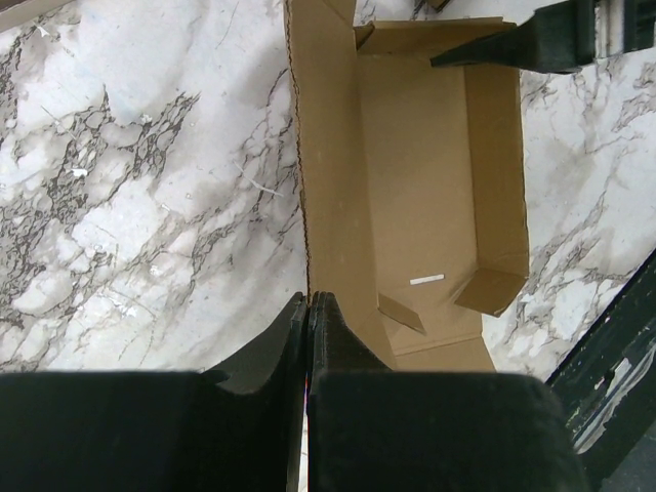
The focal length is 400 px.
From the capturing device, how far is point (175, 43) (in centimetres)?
26.2

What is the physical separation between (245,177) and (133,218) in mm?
80

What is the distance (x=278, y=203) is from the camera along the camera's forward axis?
29.1 cm

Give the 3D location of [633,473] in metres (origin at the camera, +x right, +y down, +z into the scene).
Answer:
(0.304, 0.223, 0.401)

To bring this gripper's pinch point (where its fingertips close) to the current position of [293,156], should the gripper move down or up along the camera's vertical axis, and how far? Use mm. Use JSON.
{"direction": "up", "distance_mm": 86}

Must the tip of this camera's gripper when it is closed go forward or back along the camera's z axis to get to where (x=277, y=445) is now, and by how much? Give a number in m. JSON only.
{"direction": "back", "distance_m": 0.092}

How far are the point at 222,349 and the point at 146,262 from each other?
0.271ft

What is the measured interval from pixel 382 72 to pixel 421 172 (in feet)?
0.255

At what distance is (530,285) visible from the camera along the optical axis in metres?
0.346

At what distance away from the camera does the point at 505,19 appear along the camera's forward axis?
307mm

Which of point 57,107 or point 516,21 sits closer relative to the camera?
point 57,107

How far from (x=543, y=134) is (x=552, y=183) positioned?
0.137 feet

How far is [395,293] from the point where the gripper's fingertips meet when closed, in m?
0.176

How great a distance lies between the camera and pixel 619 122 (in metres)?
0.343

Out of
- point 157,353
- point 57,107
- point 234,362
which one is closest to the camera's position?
point 234,362

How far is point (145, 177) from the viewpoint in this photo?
0.269m

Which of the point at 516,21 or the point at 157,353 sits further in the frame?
the point at 516,21

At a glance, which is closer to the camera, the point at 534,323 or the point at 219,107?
the point at 219,107

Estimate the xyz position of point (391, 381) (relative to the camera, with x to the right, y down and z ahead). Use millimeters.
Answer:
(5, 11, 33)

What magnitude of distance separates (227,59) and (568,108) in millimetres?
274

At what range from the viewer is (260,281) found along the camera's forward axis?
0.971ft

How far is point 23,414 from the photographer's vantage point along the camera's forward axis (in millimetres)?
31

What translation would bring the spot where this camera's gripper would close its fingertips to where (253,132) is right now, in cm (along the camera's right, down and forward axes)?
(-4.7, -10.1, 13.1)

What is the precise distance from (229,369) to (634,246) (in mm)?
415

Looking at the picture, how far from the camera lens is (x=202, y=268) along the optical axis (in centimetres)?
28.6

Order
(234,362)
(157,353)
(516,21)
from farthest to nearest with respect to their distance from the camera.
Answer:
(516,21)
(157,353)
(234,362)

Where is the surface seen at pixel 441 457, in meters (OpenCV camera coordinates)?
(0.008, 0.015, 0.029)
